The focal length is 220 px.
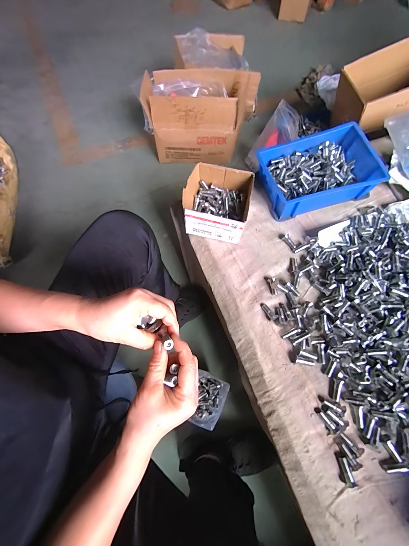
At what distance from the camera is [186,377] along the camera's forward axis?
242 mm

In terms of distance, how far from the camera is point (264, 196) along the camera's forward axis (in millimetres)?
580

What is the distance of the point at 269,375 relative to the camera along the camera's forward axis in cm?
40.0

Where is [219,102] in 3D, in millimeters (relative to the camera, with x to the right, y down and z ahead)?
(58, -650, 849)

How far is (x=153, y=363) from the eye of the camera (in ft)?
0.826

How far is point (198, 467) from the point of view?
49.7 cm

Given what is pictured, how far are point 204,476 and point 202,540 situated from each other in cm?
9.2

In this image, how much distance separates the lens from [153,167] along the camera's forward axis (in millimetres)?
1055

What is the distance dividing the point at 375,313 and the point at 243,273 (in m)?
0.261

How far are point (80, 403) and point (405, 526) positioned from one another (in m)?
0.503

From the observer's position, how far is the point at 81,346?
396 millimetres

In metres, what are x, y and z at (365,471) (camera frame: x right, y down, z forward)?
(0.253, 0.310, 0.348)

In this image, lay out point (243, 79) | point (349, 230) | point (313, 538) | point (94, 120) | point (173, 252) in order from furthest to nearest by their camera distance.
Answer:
point (94, 120) → point (243, 79) → point (173, 252) → point (349, 230) → point (313, 538)

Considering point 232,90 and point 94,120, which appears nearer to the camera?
point 232,90

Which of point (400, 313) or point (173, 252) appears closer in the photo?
point (400, 313)

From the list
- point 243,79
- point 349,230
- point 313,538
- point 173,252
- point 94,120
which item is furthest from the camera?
point 94,120

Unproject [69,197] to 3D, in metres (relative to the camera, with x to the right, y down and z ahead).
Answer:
(-0.618, -0.347, 1.019)

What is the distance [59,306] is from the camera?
25.7 cm

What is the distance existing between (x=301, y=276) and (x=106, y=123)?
1473 millimetres

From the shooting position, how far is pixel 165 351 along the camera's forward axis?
26.0cm

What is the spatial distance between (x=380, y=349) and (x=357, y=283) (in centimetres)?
12.4

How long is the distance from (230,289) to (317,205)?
1.015ft

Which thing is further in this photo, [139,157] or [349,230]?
[139,157]
